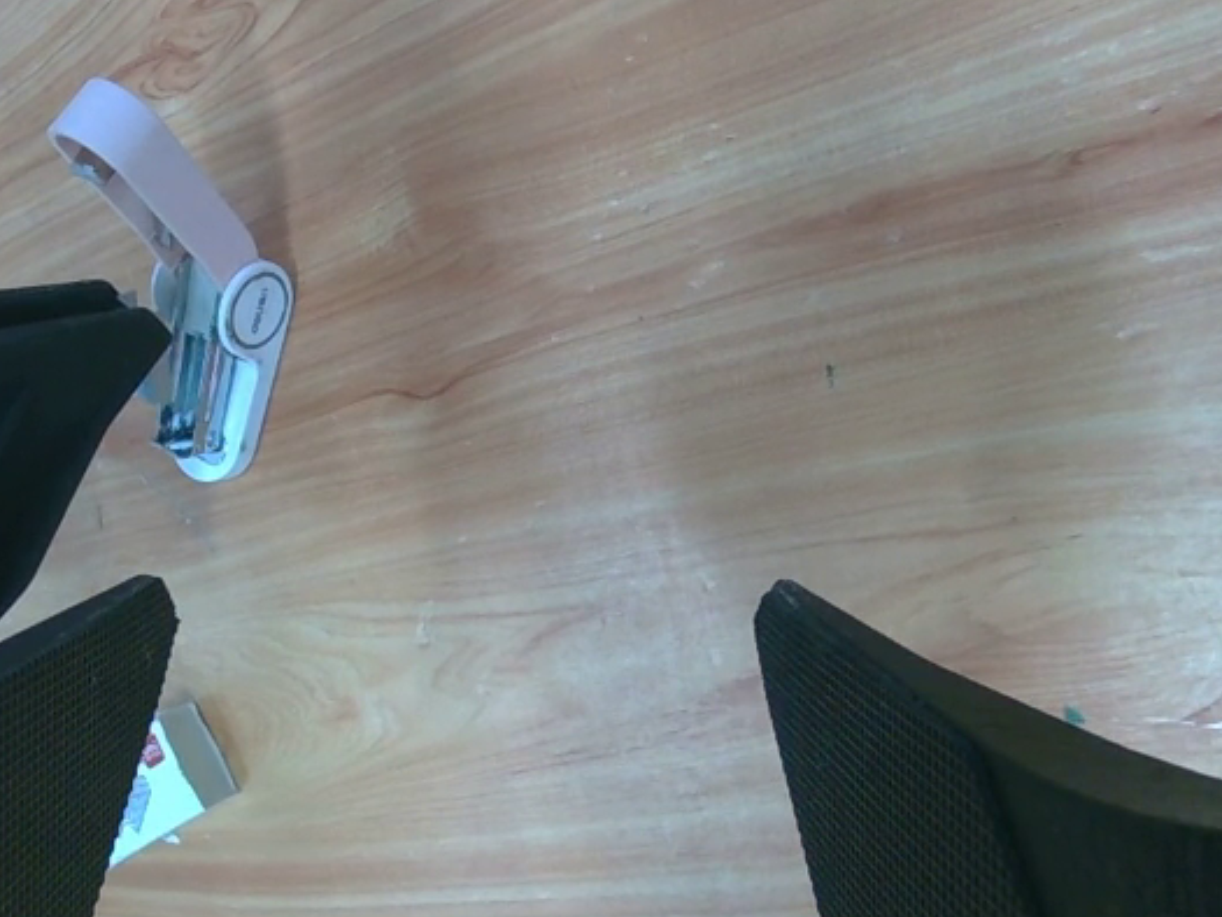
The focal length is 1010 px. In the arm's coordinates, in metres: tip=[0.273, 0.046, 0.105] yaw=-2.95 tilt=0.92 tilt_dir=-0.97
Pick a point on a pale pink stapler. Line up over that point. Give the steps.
Pale pink stapler: pixel (217, 285)
Where the gripper would land: (664, 535)
Error right in the image ≈ -0.109 m
Error up in the image ≈ 0.061 m
Image right, in the arm's axes = (cos(yaw), sin(yaw)) = (cos(-2.95), sin(-2.95)) = (-0.982, -0.190)
Image up, in the arm's axes = (-sin(yaw), cos(yaw)) = (0.190, -0.982)
Move = error right * image right + error up * image up = -0.109 * (-0.982, -0.190) + 0.061 * (0.190, -0.982) = (0.119, -0.039) m
New position = tip + move = (0.273, 0.046) + (0.119, -0.039) = (0.392, 0.007) m
Distance to move = sqrt(0.119^2 + (-0.039)^2) = 0.125 m
Lined up to begin with (within 0.02 m)? 0.125 >= 0.02, so no
